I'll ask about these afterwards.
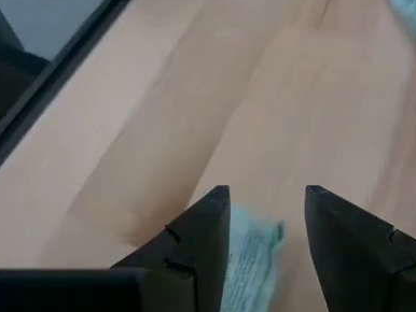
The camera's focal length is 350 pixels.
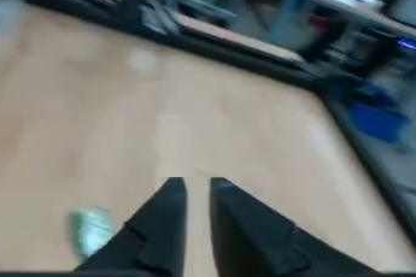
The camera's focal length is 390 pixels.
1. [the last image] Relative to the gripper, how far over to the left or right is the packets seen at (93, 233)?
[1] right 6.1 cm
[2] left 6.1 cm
2
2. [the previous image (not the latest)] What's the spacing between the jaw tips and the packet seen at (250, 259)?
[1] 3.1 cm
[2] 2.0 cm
1
